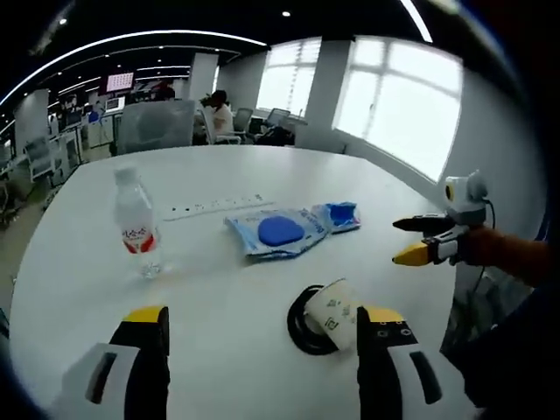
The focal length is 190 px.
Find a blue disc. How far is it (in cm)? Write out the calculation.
Location: (280, 232)
Edges: (258, 231), (304, 231)
Span in pixels = 304 - 258 = 46 px
Actual span ≈ 10.1 cm
Distance from the camera = focal length × actual span / span in pixels = 190 × 10.1 / 46 = 41.7 cm
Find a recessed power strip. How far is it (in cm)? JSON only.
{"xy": [214, 207], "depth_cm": 44.0}
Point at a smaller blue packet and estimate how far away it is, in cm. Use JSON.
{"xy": [343, 215], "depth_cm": 48.1}
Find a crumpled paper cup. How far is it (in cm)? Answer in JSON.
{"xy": [331, 313], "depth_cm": 21.1}
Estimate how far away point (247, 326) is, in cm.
22.9
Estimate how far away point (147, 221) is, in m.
0.202
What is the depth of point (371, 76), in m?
1.732
